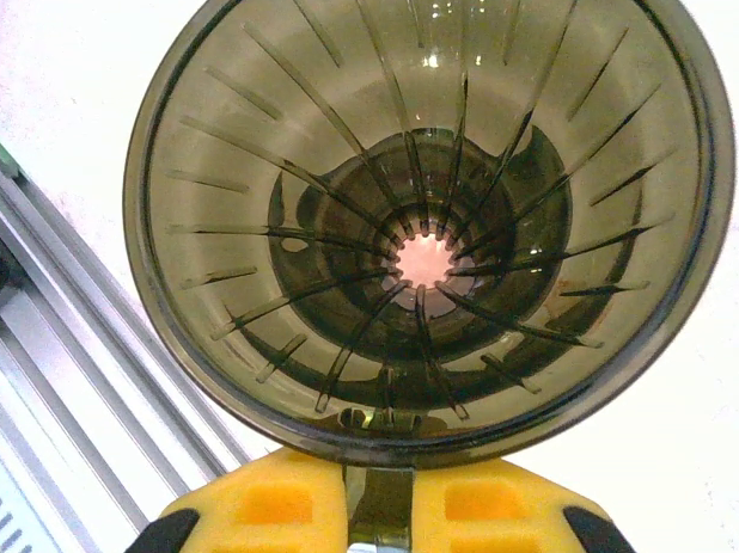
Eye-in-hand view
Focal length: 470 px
> Can you estimate how far the spot at pixel 585,233 is from the spot at pixel 217,188?
[A] 0.152 m
[B] 0.090 m
B
> Can you estimate how far the spot at pixel 604,288 is from the spot at pixel 582,245?
0.019 m
> Can you estimate how far the spot at pixel 169,480 is from the spot at pixel 294,518?
[A] 0.448 m
[B] 0.221 m
B
> Please report the distance between the lens and the spot at pixel 531,495.
[A] 0.131 m
[B] 0.066 m
[C] 0.093 m
B
> What's the distance from my viewpoint to the spot at pixel 604,288?
[A] 0.069 m
[B] 0.049 m
[C] 0.098 m
C
> Depth ordering question: the spot at pixel 582,245 in front of the spot at pixel 294,518 relative to the camera?
[A] No
[B] Yes
A
> Tell me how far into the scene the spot at pixel 217,188 sits, measured from the camera.
[A] 0.074 m
[B] 0.113 m
B
